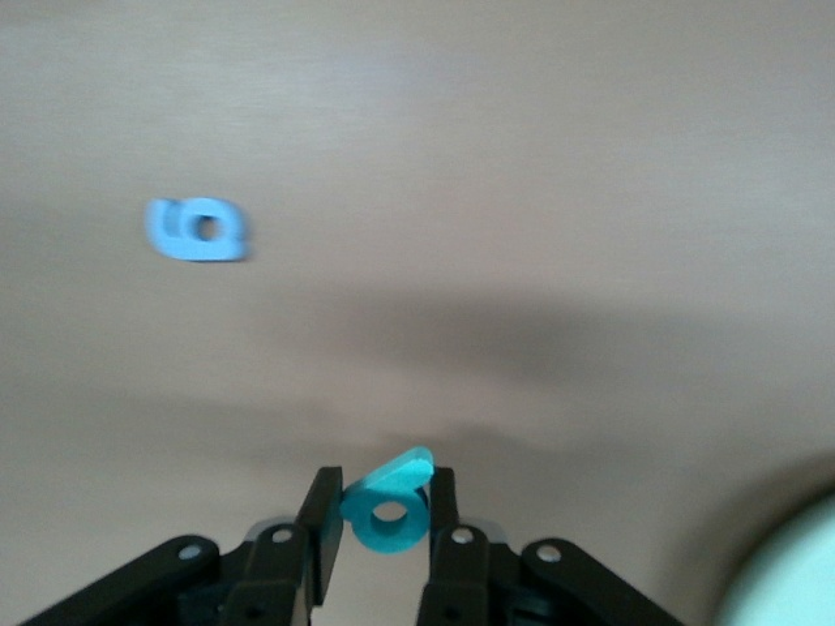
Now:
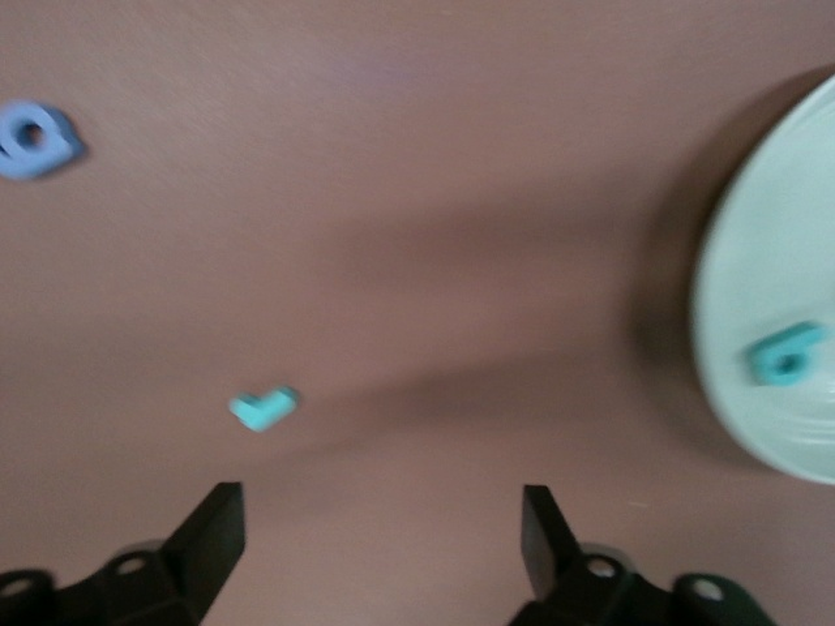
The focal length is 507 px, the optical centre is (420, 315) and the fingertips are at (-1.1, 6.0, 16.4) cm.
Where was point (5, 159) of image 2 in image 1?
[173, 239]
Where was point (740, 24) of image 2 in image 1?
out of view
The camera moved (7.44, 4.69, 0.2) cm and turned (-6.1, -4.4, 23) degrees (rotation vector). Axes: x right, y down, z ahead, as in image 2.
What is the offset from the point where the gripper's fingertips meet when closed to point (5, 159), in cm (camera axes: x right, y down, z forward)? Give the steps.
In image 1: (173, 239)
Lens distortion: small
Corrected for the turn = (173, 239) rotated by (6.1, 4.4, -23) degrees = (196, 281)
Disparity in x = 196 - 5 = 191 px
Pixels from centre = 196 - 420 = -224 px
Depth = (focal length * move right - pixels from centre * move ahead) / disparity = (507 * 7.44 - (-224) * 0.2) / 191 = (3772.08 - (-44.8)) / 191 = 3816.88 / 191 = 20.0 cm
Right of the camera: about -16.6 cm
Down from the camera: about -6.2 cm
Offset = (right, down, depth) - fingertips = (-16.6, -6.2, 20.0) - (-1.1, 6.0, 16.4) = (-15.5, -12.2, 3.6) cm
Between the fingers? no
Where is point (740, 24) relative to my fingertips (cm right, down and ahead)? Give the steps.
In image 1: out of view, so can't triangulate
Depth: about 20.0 cm
Right of the camera: about 12.8 cm
Down from the camera: about -11.6 cm
Offset = (right, down, depth) - fingertips = (12.8, -11.6, 20.0) - (-1.1, 6.0, 16.4) = (13.9, -17.6, 3.6) cm
Between the fingers? no
